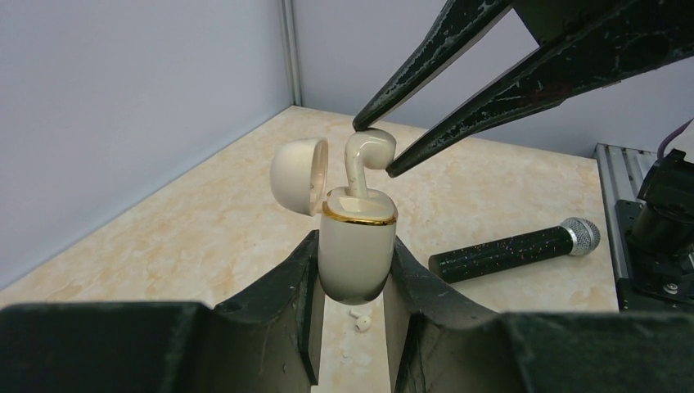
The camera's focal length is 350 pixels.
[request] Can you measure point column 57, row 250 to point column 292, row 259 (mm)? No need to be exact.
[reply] around 593 mm
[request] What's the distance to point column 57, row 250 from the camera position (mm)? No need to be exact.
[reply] around 523 mm
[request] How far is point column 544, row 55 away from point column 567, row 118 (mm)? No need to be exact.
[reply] around 772 mm
